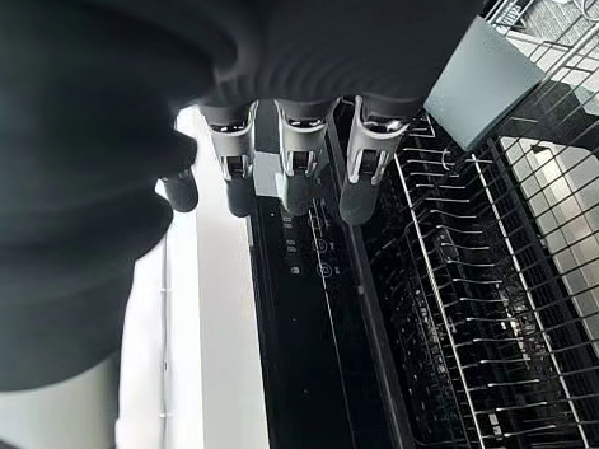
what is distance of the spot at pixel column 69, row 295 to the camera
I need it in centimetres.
About 5.2 centimetres
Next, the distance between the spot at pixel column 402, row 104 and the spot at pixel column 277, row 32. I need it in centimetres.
About 5.4 centimetres
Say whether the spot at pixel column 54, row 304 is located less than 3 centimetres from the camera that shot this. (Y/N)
N
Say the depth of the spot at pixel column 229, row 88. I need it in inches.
About 3.3 inches
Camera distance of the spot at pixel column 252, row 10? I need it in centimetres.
About 6.1 centimetres
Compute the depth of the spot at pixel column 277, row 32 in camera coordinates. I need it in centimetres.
About 7.0 centimetres
